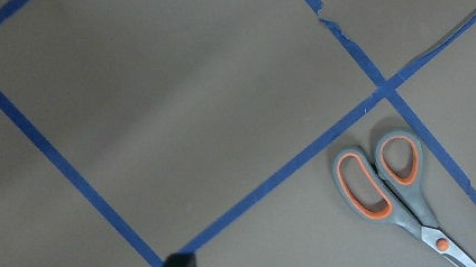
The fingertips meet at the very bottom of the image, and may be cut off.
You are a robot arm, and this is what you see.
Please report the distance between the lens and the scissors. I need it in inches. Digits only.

17.1

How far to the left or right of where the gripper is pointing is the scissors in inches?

right: 2.4

